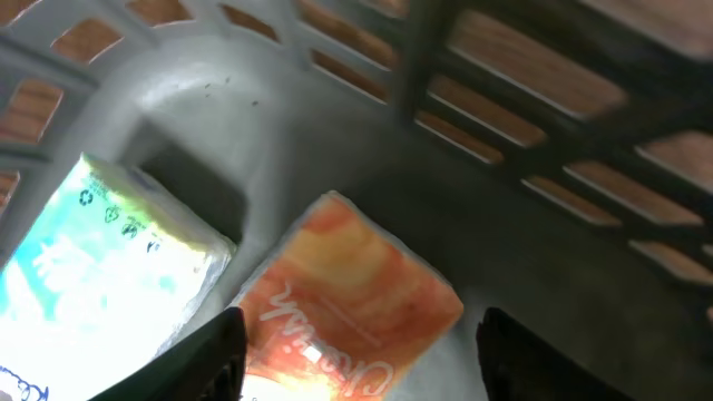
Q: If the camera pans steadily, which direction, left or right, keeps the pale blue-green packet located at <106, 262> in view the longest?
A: left
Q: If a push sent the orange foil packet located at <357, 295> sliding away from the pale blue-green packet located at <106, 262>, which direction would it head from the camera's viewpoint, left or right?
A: right
